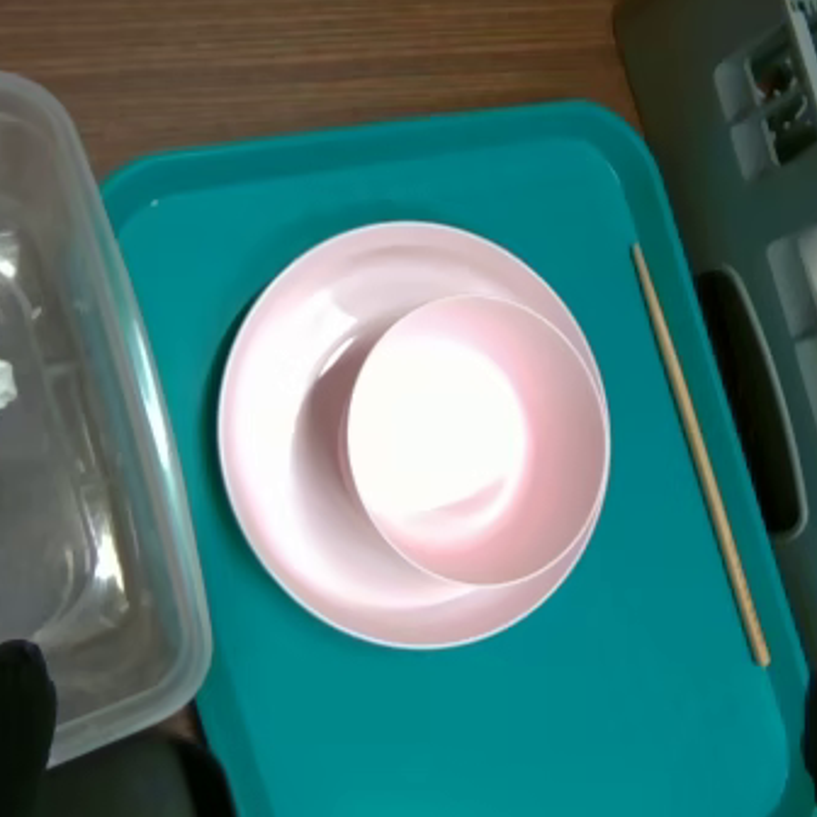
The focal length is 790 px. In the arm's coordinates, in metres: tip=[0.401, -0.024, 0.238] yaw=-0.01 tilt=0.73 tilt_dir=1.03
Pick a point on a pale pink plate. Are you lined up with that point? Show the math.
Pale pink plate: at (399, 266)
Where the gripper would land if lowered vertically: (220, 596)
Offset right in the picture ≈ 0.088 m
Offset up in the picture ≈ 0.138 m
Picture right, in the arm's axes = (cos(yaw), sin(yaw)) = (cos(-0.01), sin(-0.01)) = (1.000, -0.010)
Picture up, in the arm's axes = (-sin(yaw), cos(yaw)) = (0.010, 1.000)
Move = offset right · picture right + offset up · picture up = 0.088 · (1.000, -0.010) + 0.138 · (0.010, 1.000) = (0.089, 0.137) m
Goal = tip + move = (0.401, -0.024) + (0.089, 0.137) = (0.490, 0.113) m
Length of the move = √(0.089² + 0.137²) = 0.163 m
Lined up (within 0.02 m)? 0.163 ≥ 0.02, so no
